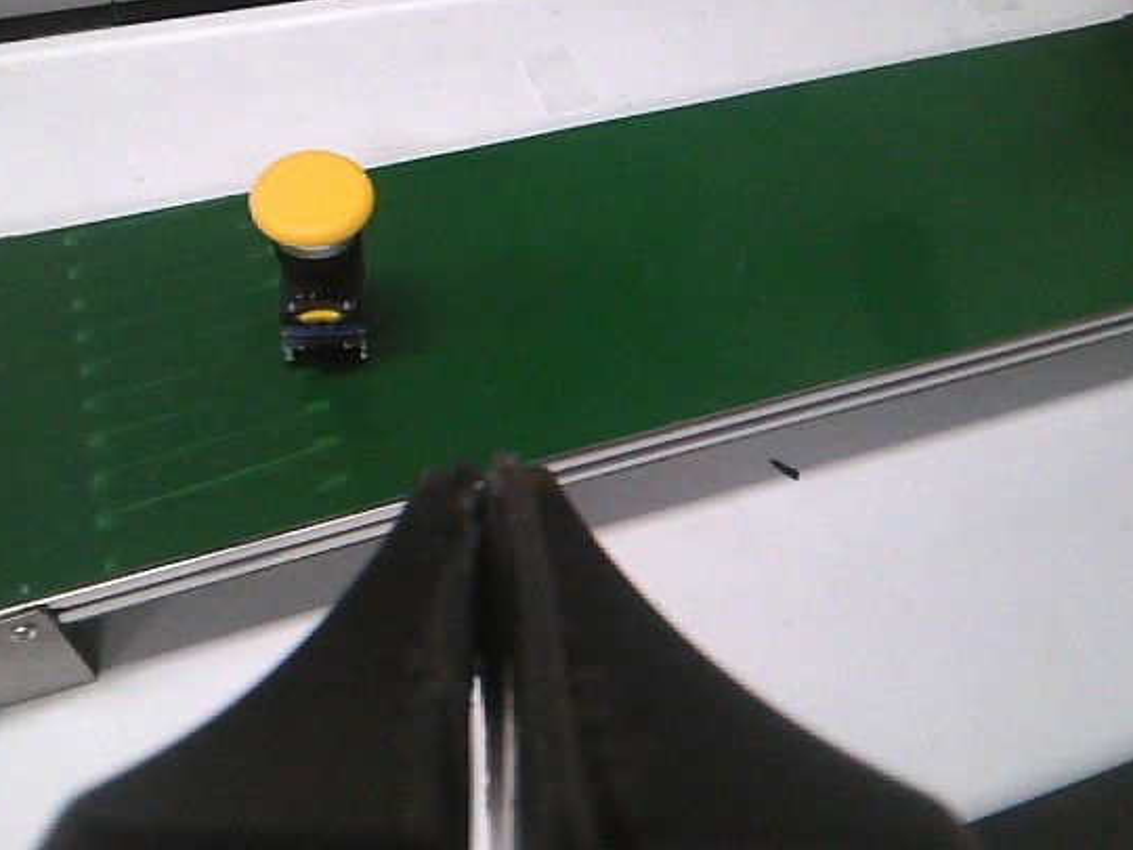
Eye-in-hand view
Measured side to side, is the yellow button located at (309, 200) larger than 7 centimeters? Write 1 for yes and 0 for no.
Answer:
0
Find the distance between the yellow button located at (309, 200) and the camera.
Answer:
I'd estimate 30.8 centimeters.
